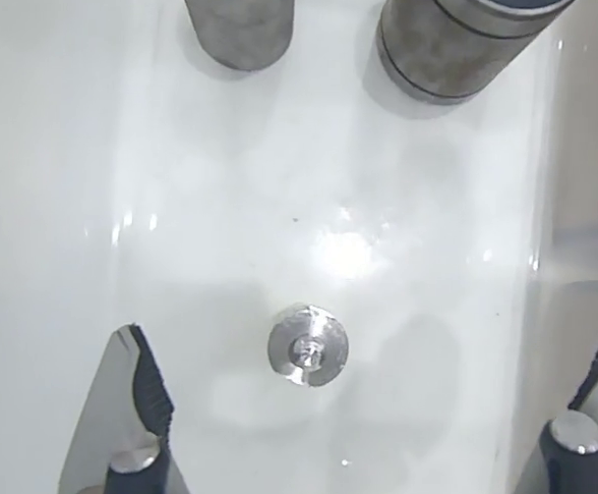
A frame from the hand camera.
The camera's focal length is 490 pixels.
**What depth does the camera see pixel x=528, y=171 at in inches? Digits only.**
7.9

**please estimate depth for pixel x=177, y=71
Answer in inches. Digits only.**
7.9

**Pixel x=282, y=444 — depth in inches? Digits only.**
7.6

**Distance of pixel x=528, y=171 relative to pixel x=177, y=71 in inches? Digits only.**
5.8

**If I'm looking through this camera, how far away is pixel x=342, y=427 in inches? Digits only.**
7.6

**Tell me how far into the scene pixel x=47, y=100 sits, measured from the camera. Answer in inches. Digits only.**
7.9

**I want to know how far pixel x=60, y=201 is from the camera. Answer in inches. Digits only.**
7.8

